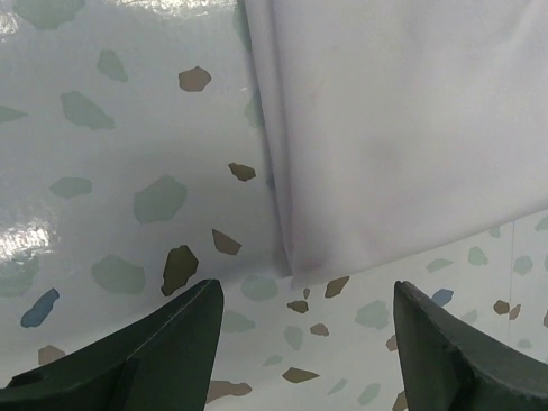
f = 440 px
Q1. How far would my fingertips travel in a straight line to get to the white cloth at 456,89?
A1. 10.6 cm

